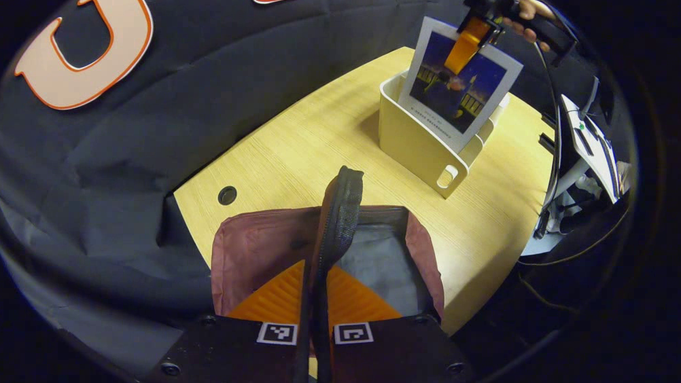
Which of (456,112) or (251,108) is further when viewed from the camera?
(251,108)

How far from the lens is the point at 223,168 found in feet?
1.73

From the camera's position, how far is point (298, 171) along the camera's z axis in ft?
1.67

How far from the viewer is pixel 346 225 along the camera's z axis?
0.477 ft

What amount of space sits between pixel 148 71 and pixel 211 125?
0.731 ft

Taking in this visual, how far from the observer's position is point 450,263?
0.39 metres

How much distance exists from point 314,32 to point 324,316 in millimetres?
573

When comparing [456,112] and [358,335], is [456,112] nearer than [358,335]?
No

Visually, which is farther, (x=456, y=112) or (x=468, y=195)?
(x=468, y=195)

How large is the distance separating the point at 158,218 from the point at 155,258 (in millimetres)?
122

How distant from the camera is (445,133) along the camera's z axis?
397 millimetres

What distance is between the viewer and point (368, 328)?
7.0cm

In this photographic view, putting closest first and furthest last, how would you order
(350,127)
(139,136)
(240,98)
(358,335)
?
1. (358,335)
2. (139,136)
3. (240,98)
4. (350,127)

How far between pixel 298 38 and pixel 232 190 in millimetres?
454

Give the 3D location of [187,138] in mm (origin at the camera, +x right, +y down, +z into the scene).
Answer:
(-343, -135, 388)

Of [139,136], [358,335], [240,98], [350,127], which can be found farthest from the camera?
[350,127]

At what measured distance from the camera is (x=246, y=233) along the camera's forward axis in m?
0.34

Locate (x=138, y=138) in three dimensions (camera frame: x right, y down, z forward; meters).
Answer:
(-0.405, -0.117, 0.285)

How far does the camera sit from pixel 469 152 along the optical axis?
1.345ft

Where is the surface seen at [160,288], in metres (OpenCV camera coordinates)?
(-0.425, 0.293, 0.348)

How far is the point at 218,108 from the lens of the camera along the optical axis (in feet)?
1.28

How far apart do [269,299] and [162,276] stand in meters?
0.51

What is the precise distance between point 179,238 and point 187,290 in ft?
0.52
